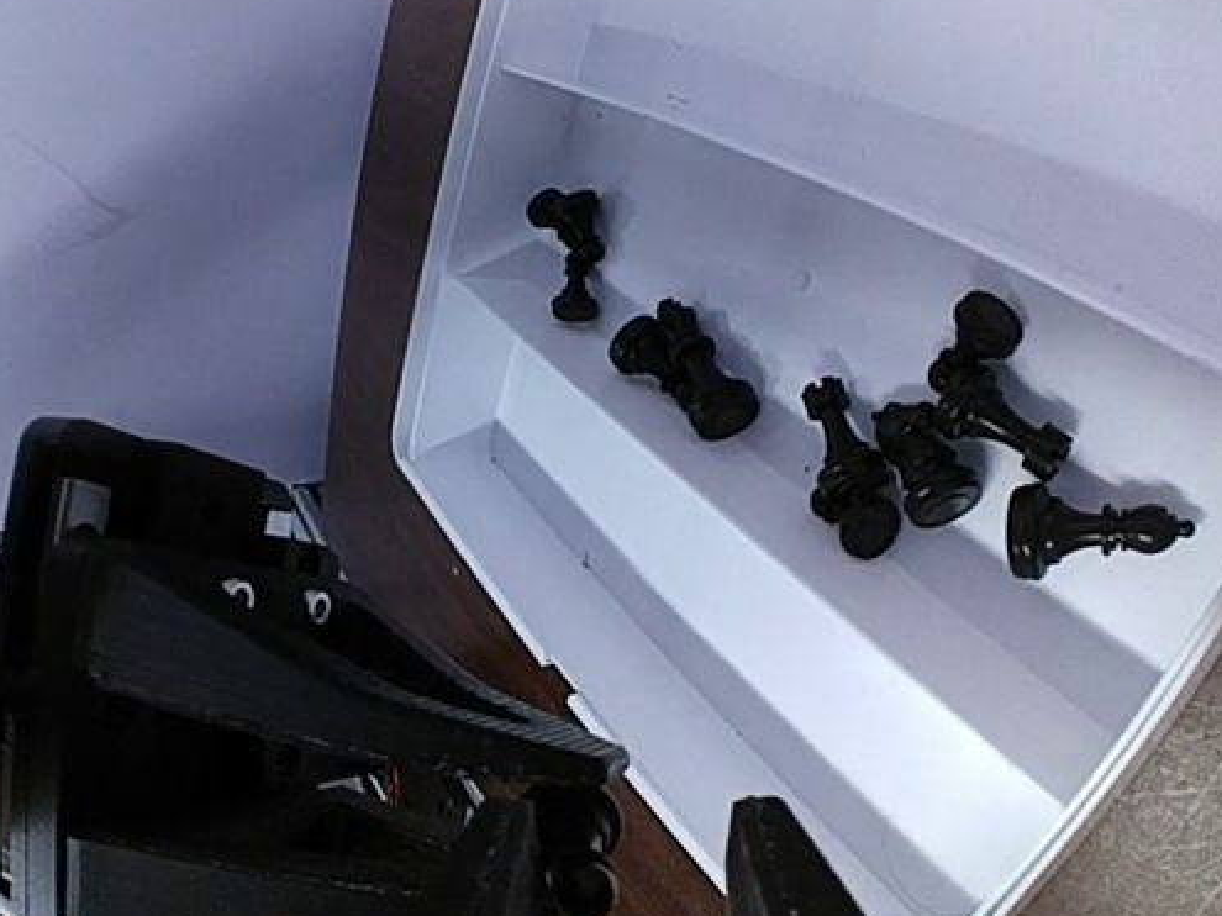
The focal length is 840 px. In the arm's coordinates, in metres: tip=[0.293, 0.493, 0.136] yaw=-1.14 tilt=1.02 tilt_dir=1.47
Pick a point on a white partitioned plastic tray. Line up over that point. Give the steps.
White partitioned plastic tray: at (870, 65)
Where the gripper would land: (1058, 650)
Gap right in the image ~ -0.041 m
Gap up in the image ~ 0.138 m
Image right, in the arm's axes = (cos(yaw), sin(yaw)) = (cos(-1.14), sin(-1.14)) = (0.418, -0.909)
Image up, in the arm's axes = (-sin(yaw), cos(yaw)) = (0.909, 0.418)
Move = gap right * image right + gap up * image up = -0.041 * (0.418, -0.909) + 0.138 * (0.909, 0.418) = (0.108, 0.095) m
Goal = tip + move = (0.293, 0.493) + (0.108, 0.095) = (0.401, 0.588) m
Distance to move = sqrt(0.108**2 + 0.095**2) = 0.144 m
Already lined up (within 0.02 m)? 0.144 >= 0.02, so no
